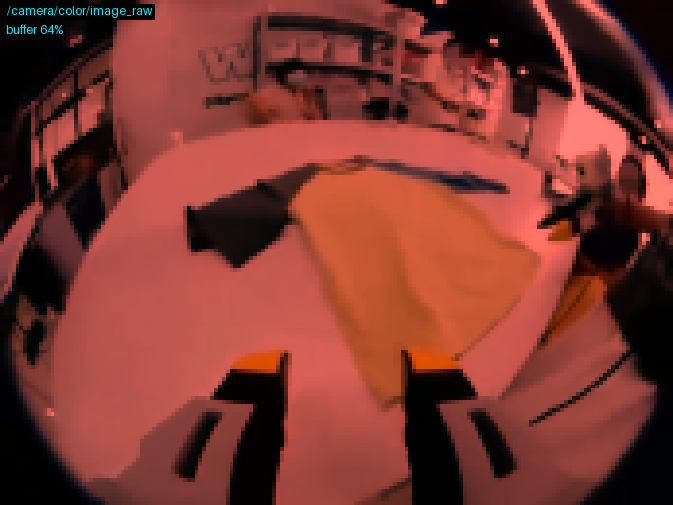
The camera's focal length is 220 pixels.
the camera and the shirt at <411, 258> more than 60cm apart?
No
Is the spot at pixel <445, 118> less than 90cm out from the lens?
No
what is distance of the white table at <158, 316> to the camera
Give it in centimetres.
About 16.9cm
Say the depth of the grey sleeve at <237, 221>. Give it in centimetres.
About 28.2cm
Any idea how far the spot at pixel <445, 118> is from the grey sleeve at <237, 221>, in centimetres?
About 176.8cm
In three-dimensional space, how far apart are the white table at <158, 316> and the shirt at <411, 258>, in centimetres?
About 29.5cm
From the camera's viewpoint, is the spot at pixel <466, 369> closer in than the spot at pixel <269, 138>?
Yes
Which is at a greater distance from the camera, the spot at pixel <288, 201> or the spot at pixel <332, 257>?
The spot at pixel <288, 201>
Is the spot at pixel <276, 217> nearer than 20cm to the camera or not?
No
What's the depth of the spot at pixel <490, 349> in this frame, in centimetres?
About 17.0cm
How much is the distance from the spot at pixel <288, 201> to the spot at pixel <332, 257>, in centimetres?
About 13.8cm
